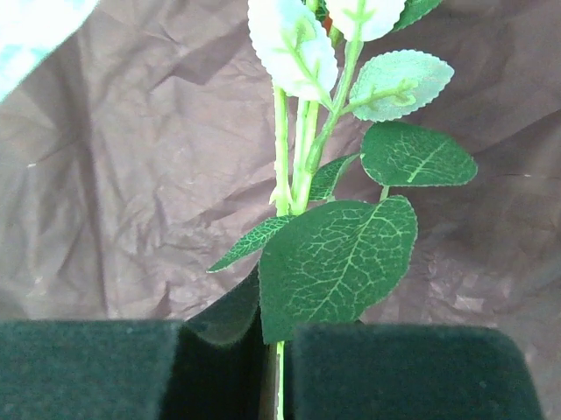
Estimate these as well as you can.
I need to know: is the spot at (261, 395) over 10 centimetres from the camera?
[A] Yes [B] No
[B] No

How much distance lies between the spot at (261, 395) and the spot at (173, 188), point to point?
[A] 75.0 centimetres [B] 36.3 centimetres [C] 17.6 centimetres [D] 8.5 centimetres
[C] 17.6 centimetres

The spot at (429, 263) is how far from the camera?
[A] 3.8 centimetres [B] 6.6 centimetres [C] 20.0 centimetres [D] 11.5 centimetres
[C] 20.0 centimetres

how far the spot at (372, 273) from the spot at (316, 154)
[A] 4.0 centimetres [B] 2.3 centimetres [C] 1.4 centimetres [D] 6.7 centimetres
[A] 4.0 centimetres

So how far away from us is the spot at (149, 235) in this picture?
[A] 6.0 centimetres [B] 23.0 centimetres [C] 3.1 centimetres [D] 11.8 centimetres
[B] 23.0 centimetres

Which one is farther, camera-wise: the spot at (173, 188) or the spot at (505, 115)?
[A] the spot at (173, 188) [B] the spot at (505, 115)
[A] the spot at (173, 188)

